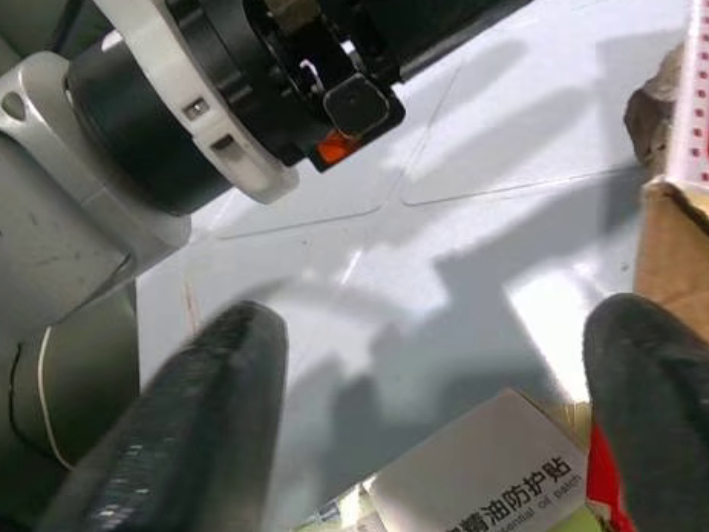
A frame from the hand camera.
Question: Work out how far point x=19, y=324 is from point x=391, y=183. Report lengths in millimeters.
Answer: 152 mm.

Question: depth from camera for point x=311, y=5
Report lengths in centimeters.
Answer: 12.5 cm.

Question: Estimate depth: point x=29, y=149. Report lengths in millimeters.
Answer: 138 mm.

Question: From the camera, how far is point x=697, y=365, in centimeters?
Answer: 7.0 cm.

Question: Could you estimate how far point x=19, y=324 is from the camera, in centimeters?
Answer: 15.3 cm.

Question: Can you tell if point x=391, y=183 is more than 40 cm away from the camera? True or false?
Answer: False.

